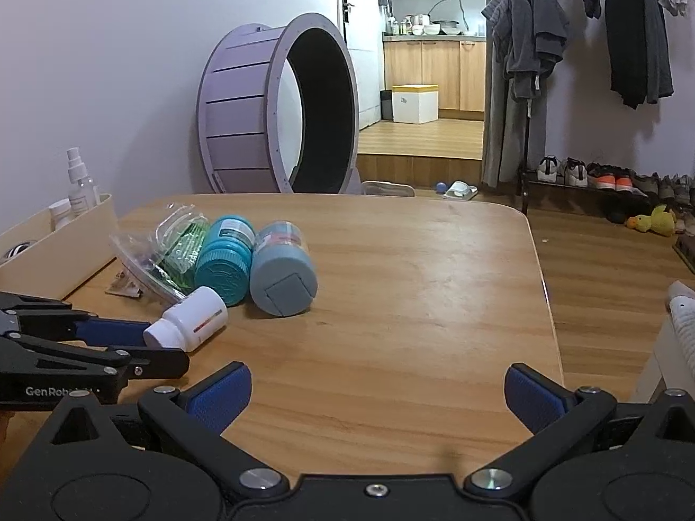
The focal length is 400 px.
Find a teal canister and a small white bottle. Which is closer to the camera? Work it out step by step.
Teal canister: pixel (285, 284), depth ≈ 27.7 cm
Small white bottle: pixel (194, 320), depth ≈ 24.4 cm
Comparison: 24.4 < 27.7
Closer: small white bottle
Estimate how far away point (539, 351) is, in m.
0.24
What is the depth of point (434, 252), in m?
0.37
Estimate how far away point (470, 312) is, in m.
0.29
